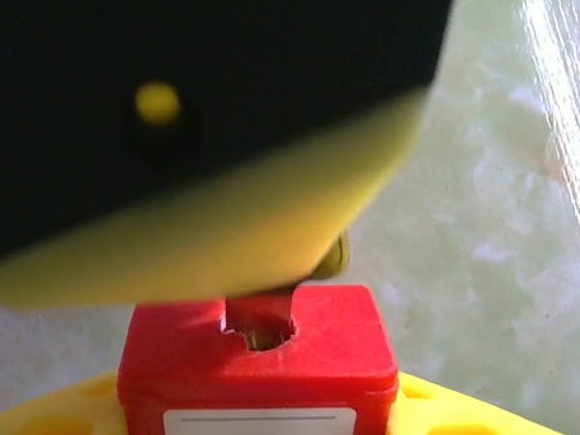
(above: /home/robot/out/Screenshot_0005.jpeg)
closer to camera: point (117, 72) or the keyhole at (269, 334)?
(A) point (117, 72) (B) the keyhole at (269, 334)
(A)

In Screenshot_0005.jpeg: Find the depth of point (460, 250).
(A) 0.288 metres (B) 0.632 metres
(A)

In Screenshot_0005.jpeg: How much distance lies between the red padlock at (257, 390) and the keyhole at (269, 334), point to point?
0.009 metres

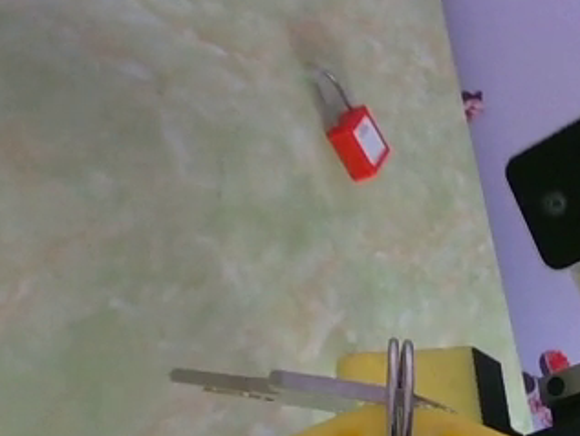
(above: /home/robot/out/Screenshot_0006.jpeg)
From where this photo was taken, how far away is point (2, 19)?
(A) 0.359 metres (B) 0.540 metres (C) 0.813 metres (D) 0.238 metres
(A)

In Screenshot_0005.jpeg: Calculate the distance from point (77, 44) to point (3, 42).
0.004 metres

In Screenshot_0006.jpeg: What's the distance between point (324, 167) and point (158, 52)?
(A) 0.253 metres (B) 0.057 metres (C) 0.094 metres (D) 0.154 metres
(D)

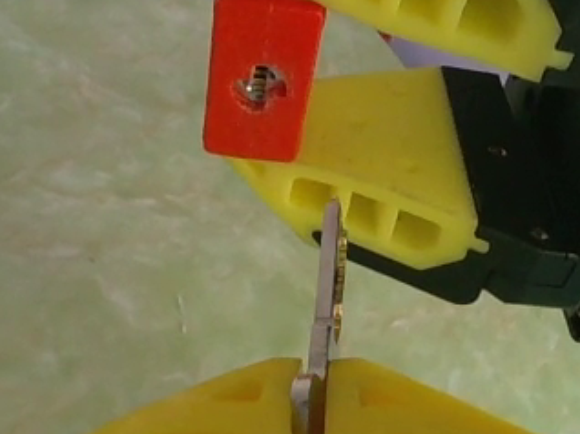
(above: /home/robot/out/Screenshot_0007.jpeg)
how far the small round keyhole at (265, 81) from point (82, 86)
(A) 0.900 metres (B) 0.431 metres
(B)

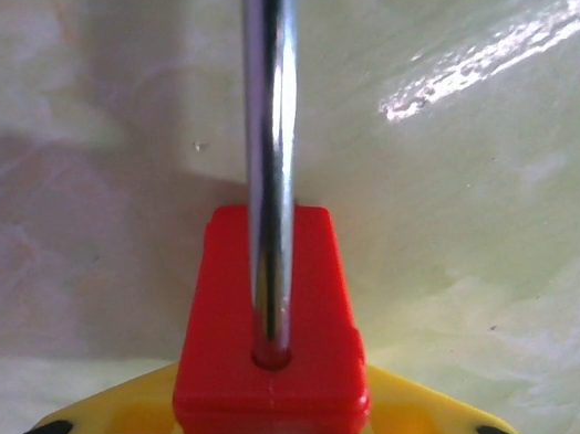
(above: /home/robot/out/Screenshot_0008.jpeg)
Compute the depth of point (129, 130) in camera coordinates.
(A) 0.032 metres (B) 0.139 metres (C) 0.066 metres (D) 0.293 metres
(C)

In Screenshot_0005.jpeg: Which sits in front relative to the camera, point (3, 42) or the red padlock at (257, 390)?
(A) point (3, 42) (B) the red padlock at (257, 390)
(A)

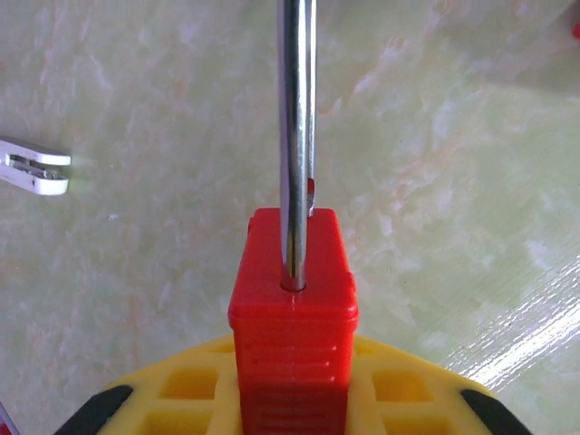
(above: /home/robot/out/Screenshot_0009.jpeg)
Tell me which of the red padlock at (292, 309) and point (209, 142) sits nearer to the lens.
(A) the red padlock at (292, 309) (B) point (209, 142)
(A)

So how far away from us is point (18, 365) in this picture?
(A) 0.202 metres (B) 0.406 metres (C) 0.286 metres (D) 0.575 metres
(B)

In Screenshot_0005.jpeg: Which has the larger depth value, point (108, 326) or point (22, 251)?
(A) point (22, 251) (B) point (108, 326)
(B)

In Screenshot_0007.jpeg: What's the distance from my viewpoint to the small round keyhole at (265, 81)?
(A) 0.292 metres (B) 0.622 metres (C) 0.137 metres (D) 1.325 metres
(C)

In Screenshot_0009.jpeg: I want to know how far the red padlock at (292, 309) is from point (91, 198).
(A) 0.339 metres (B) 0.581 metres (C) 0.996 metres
(A)

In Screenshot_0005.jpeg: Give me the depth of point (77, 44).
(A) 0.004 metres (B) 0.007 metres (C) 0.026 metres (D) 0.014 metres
(C)

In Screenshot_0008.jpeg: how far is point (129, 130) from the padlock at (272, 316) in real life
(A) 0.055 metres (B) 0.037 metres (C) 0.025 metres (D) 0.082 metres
(B)

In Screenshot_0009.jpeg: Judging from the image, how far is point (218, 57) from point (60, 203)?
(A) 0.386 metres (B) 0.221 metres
(B)

